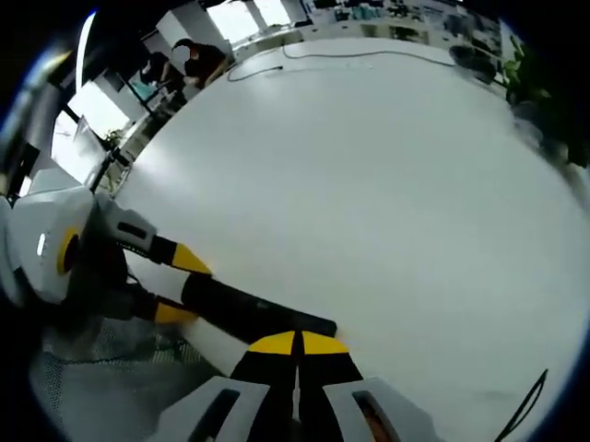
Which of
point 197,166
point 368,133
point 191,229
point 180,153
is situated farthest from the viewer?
point 180,153

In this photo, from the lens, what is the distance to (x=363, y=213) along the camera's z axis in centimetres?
16.0

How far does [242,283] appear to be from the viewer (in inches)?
6.65

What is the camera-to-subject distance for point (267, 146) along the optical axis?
0.782 feet

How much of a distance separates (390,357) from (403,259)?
76 millimetres

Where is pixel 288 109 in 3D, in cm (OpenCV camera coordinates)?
(-1.2, -21.5, 27.1)

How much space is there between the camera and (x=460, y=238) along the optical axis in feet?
0.400

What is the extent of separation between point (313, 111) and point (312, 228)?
198mm

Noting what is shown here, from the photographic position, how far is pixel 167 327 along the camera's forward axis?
0.555ft

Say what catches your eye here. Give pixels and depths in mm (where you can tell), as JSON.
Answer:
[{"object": "thin black cable", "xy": [369, 53]}, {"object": "remote", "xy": [249, 308], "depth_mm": 143}]

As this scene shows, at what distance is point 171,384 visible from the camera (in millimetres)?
110

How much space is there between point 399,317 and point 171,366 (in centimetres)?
20.7

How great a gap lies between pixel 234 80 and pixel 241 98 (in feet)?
0.936

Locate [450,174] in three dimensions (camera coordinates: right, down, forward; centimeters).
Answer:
(15.9, -6.6, 14.5)

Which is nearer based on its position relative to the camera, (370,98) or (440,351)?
(440,351)

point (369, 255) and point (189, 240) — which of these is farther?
point (189, 240)

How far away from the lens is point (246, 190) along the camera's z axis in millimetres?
215

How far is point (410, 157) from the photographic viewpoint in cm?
16.7
